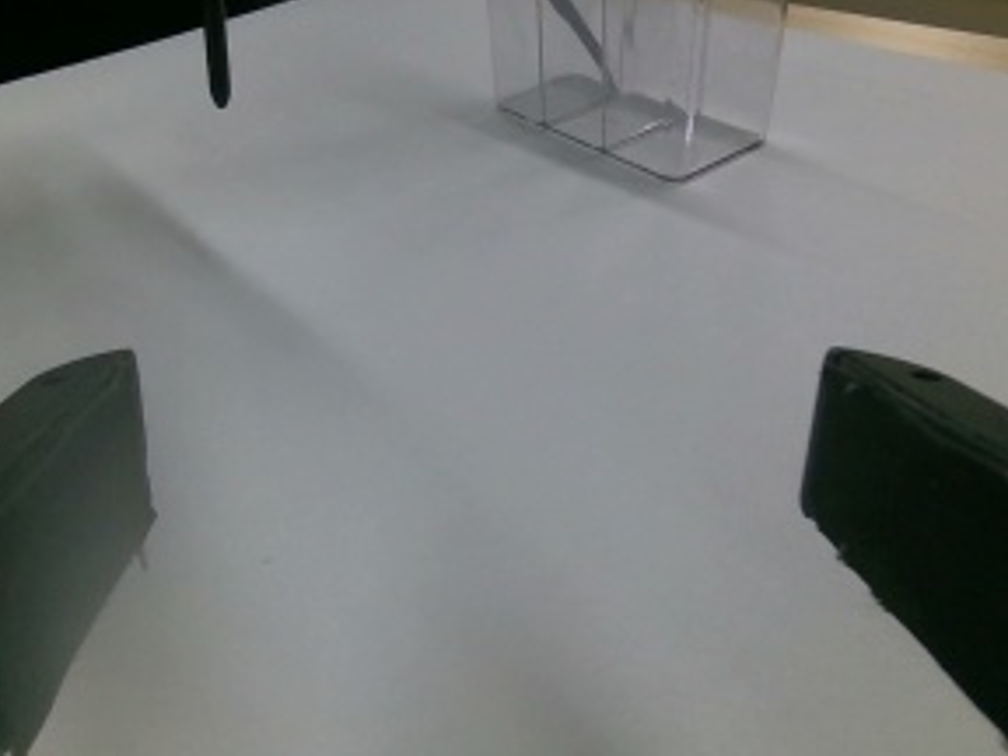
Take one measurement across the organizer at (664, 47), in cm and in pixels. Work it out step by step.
True span ~ 12.7 cm
Edges: (495, 47), (778, 47)
Span in the image = 778 - 495 = 283 px
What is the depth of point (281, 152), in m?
0.389
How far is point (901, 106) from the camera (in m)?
0.335
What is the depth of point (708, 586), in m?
0.170
